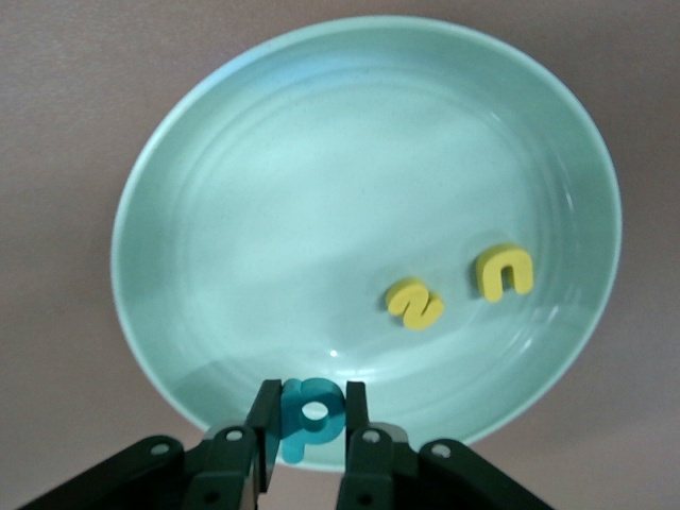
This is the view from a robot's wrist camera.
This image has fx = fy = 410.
[request] Judging from the image, how far is the green plate at (267, 190) from pixel (223, 172)? (Unit: mm) Use a full sentence.
[reply] Measured in 3D, the distance from the green plate at (267, 190) to pixel (223, 172) is 18 millimetres.
[request] ok so the green plate at (267, 190) and pixel (532, 464), which one is further away from the camera in this shot
Use a full sentence.
[reply] When the green plate at (267, 190) and pixel (532, 464) are compared by camera distance, the farther is pixel (532, 464).
[request] Is the camera more than 400 millimetres away from pixel (381, 169)? (yes/no)
[reply] No.
[request] How far off is pixel (304, 431) from whoever took this picture? (Unit: mm) Use a full sentence.
[reply] The distance from the camera to pixel (304, 431) is 148 millimetres.
[request] Pixel (87, 272) is it farther from camera than pixel (442, 380)? (yes/no)
[reply] No.
